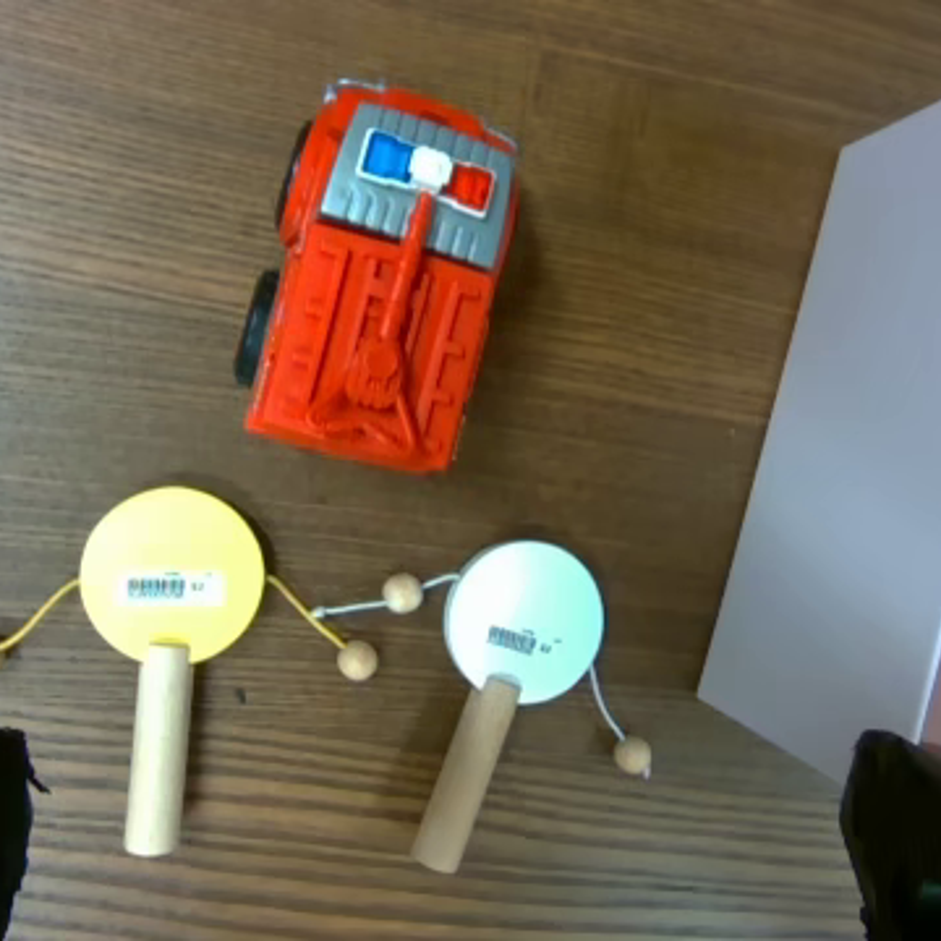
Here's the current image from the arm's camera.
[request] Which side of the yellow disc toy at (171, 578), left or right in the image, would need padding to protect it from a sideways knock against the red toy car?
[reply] Right
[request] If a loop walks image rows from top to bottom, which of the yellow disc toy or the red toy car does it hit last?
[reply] The yellow disc toy
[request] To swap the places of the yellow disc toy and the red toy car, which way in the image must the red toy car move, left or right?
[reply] Left
